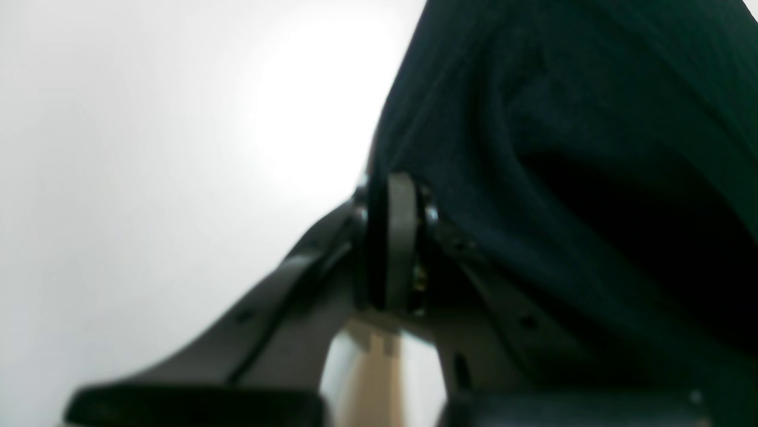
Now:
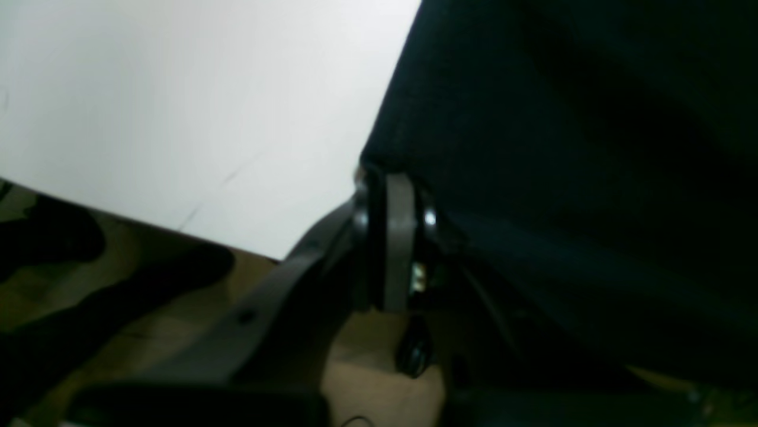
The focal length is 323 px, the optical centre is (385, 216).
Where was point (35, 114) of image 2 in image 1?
out of view
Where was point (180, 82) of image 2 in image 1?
out of view
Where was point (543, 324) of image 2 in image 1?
on the gripper
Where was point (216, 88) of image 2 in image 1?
out of view
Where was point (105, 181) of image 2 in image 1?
out of view
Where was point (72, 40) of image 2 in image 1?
out of view
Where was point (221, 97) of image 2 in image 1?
out of view
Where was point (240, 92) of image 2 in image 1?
out of view
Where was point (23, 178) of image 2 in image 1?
out of view
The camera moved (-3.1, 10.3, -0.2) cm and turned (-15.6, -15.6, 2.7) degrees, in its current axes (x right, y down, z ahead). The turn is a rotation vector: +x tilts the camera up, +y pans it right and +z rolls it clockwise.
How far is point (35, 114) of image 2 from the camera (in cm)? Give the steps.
Match in image 1: out of view, so can't triangulate
Depth ≈ 12.8 cm
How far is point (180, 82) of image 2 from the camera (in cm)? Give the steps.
Match in image 1: out of view, so can't triangulate
Depth ≈ 12.6 cm
